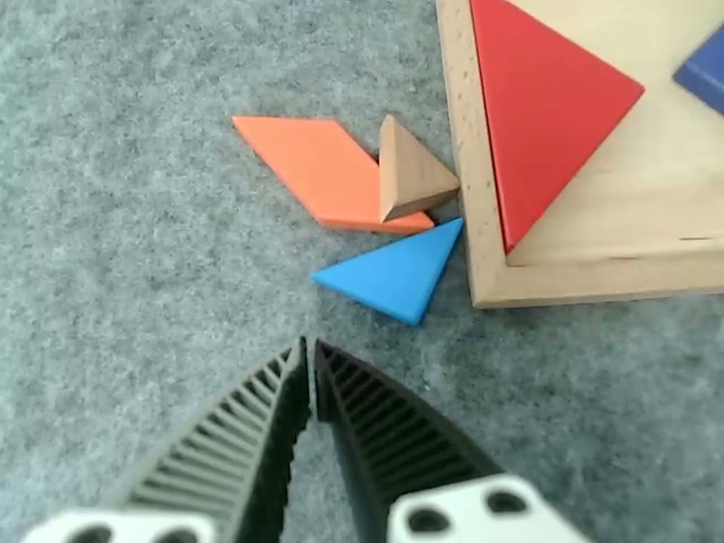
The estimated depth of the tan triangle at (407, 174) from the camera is 14.8cm.
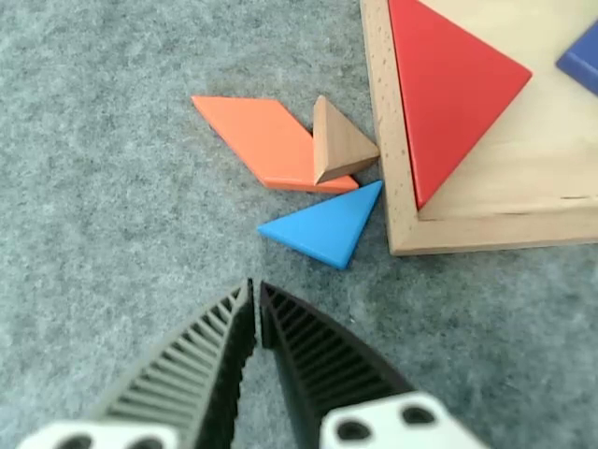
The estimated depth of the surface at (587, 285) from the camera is 14.4cm.
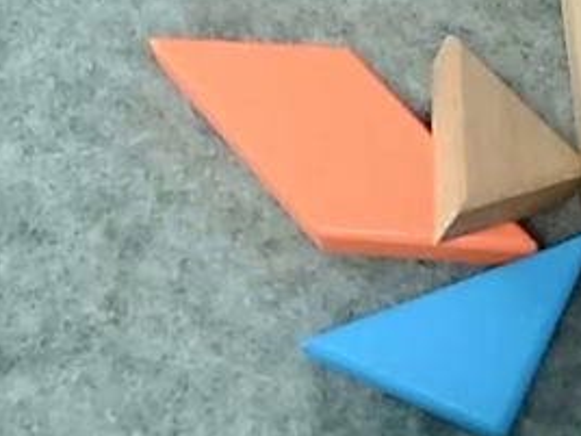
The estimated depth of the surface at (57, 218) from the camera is 17.6cm.
